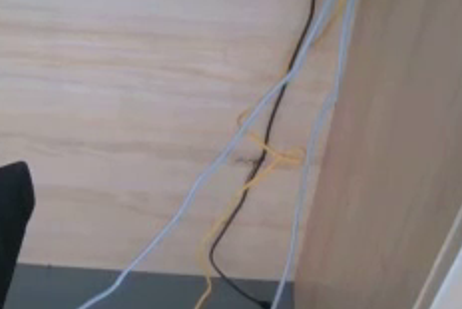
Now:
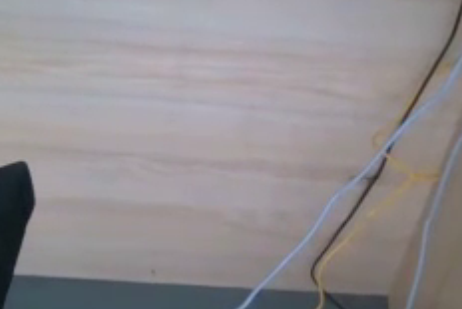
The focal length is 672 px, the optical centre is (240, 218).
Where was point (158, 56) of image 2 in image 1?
[26, 35]
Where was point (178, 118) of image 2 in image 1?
[55, 98]
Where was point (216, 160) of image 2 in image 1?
[100, 141]
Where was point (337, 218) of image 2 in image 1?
[230, 201]
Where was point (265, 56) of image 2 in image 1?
[132, 35]
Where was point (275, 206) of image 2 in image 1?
[166, 188]
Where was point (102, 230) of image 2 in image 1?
out of view
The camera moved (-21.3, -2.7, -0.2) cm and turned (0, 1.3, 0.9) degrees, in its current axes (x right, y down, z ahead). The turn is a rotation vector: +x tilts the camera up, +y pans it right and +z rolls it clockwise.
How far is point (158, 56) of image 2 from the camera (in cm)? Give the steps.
Same point in image 1: (26, 35)
Lens distortion: small
Without the rotation = (26, 35) rotated by (0, -1.3, -0.9) degrees = (6, 37)
Parallax in x = 6 - 158 = -152 px
Pixels from centre = 6 - 240 = -234 px
Depth = (focal length · move right - pixels from centre · move ahead) / parallax = (672 · (-21.3) - (-234) · (-0.2)) / (-152) = (-14313.6 - 46.8) / (-152) = -14360.4 / (-152) = 94.5 cm
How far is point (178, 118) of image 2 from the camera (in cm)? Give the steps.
Same point in image 1: (55, 98)
Lens distortion: small
Without the rotation = (55, 98) rotated by (0, -1.3, -0.9) degrees = (37, 100)
Parallax in x = 37 - 178 = -141 px
Pixels from centre = 37 - 240 = -203 px
Depth = (focal length · move right - pixels from centre · move ahead) / parallax = (672 · (-21.3) - (-203) · (-0.2)) / (-141) = (-14313.6 - 40.6) / (-141) = -14354.2 / (-141) = 101.8 cm
